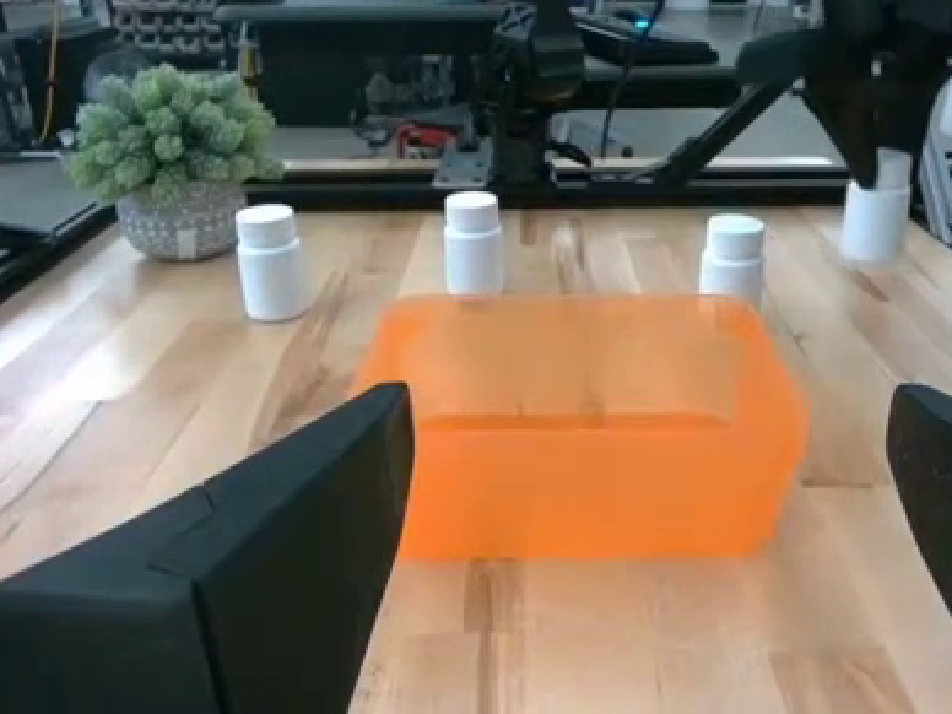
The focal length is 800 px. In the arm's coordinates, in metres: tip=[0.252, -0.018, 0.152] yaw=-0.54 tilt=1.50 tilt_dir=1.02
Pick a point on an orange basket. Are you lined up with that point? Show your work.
Orange basket: pixel (656, 464)
Spot straight below the gripper: below the picture
Offset right in the picture ≈ 0.022 m
Offset up in the picture ≈ 0.175 m
Picture right, in the arm's axes = (cos(yaw), sin(yaw)) = (cos(-0.54), sin(-0.54)) = (0.858, -0.514)
Picture up, in the arm's axes = (-sin(yaw), cos(yaw)) = (0.514, 0.858)
Move = offset right × picture right + offset up × picture up = 0.022 × (0.858, -0.514) + 0.175 × (0.514, 0.858) = (0.109, 0.139) m
New position = tip + move = (0.252, -0.018) + (0.109, 0.139) = (0.361, 0.121) m
Length of the move = √(0.109² + 0.139²) = 0.177 m
Lined up (within 0.02 m)? 0.177 ≥ 0.02, so no
